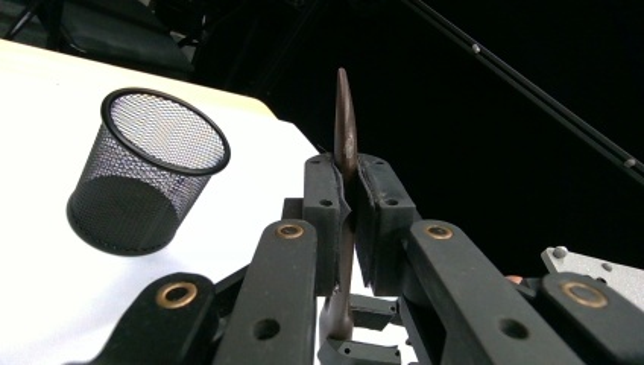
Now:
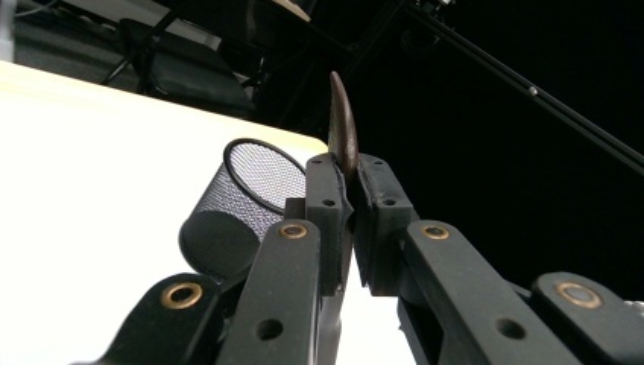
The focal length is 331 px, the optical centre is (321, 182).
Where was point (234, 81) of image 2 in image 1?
[168, 39]
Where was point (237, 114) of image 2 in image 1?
[174, 76]
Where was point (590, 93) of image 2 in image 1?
[527, 50]
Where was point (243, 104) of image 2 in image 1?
[180, 65]
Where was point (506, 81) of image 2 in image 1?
[451, 38]
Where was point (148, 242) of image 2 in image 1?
[22, 216]
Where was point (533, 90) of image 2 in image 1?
[476, 47]
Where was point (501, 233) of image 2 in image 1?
[447, 190]
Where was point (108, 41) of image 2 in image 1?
out of view
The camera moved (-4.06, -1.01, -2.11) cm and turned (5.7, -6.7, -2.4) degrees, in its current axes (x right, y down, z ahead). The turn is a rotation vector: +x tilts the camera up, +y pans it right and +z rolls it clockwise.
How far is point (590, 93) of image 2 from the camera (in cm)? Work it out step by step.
Match in image 1: (527, 50)
Lens distortion: small
Without the rotation = (527, 50) rotated by (-5.7, 6.7, 2.4) degrees = (582, 87)
Disparity in x = 582 - 590 = -8 px, too small to triangulate
Depth ≈ 95.1 cm
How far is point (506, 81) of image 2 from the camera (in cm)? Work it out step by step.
Match in image 1: (451, 38)
Lens distortion: small
Without the rotation = (451, 38) rotated by (-5.7, 6.7, 2.4) degrees = (498, 75)
Disparity in x = 498 - 506 = -8 px, too small to triangulate
Depth ≈ 107.2 cm
